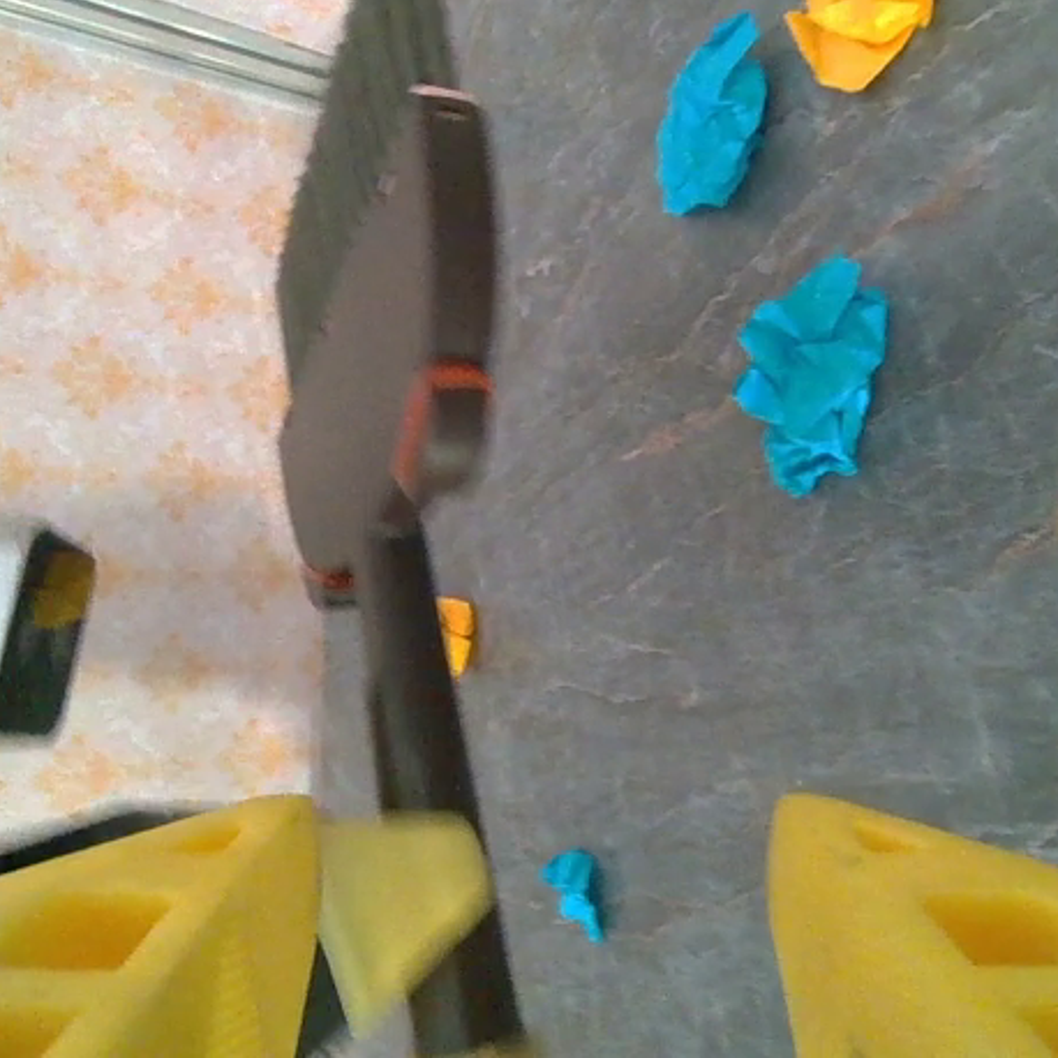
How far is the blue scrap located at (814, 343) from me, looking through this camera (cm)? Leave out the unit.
27.0
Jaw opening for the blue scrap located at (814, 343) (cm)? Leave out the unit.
3.8
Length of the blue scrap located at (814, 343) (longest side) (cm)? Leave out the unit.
7.2
